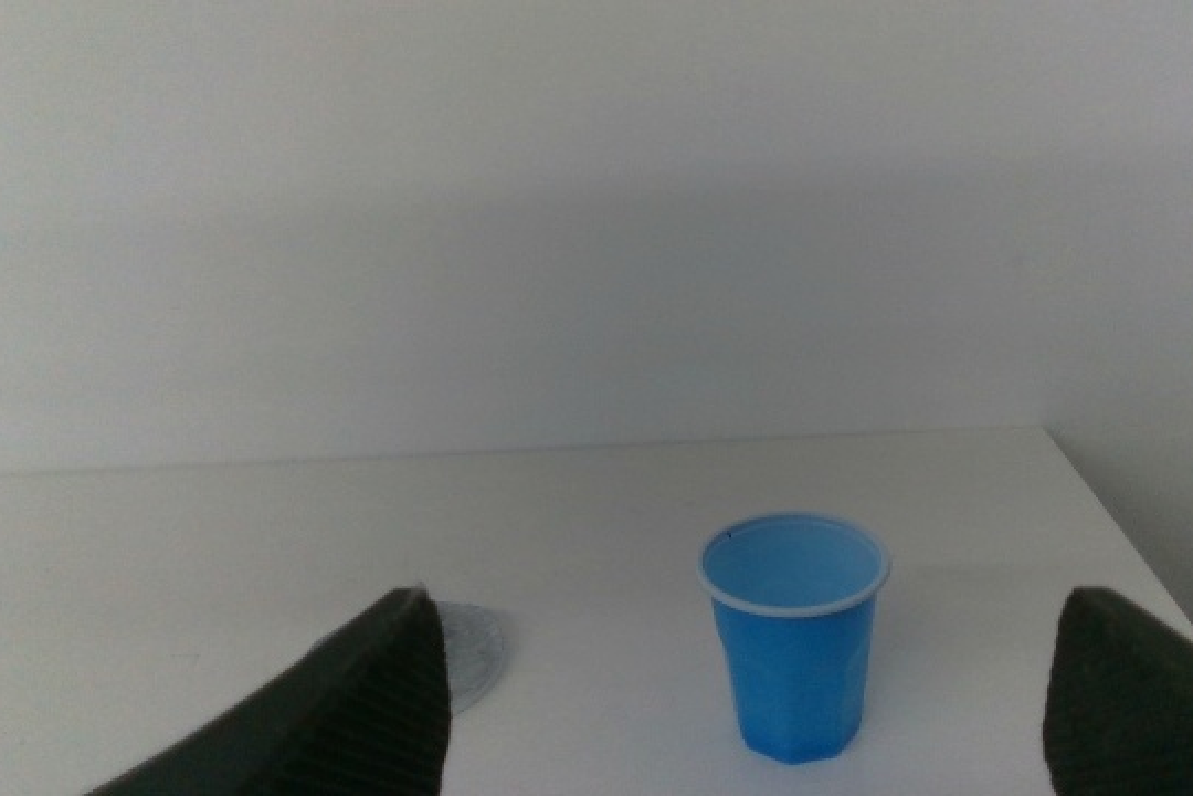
Between the cup near (x=800, y=666) and the mat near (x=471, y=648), how far is it?
Answer:
The Euclidean distance from the mat to the cup measures 0.168 m.
For my lab report, what is the width of the cup?
Answer:
From the image, the width of the cup is estimated at 0.057 m.
how long the cup is?
Answer:
Judging from the image, the cup is about 0.092 m long.
Which one's nearer, the cup or the mat?
Answer:
Weighing the cup against the mat for camera distance, the nearer is the cup.
